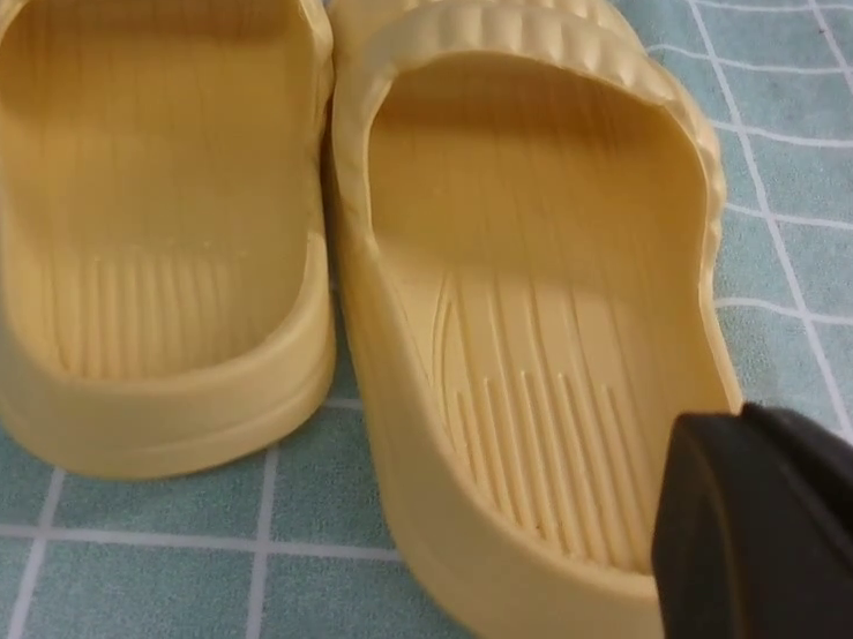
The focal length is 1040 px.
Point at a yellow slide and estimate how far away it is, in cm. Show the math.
Location: (533, 271)
Opposite edges: (343, 301), (713, 271)
Size in the image = sqrt((713 - 343)^2 + (301 - 271)^2) = 371 px
True size: about 9.3 cm
Depth = focal length * true size / size in the image = 1040 * 9.3 / 371 = 26.1 cm
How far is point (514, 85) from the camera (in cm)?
31.6
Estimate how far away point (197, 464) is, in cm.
22.3
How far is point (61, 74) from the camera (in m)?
0.321
